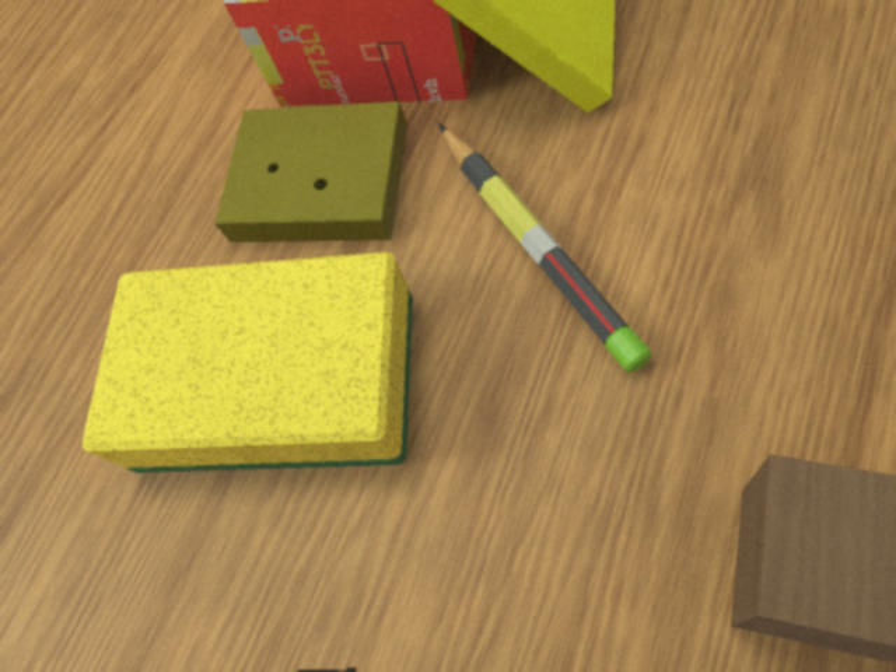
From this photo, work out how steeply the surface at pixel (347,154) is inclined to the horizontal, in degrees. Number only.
0
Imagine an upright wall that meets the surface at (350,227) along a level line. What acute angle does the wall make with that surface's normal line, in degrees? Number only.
89
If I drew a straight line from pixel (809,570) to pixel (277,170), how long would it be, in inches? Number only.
8
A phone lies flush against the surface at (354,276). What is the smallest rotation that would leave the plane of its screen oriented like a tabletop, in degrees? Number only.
0
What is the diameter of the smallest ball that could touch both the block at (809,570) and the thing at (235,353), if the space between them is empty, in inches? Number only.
4
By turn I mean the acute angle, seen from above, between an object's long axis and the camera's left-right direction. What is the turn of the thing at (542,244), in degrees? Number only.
58
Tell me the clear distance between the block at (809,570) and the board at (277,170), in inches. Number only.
5
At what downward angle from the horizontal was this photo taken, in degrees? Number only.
63
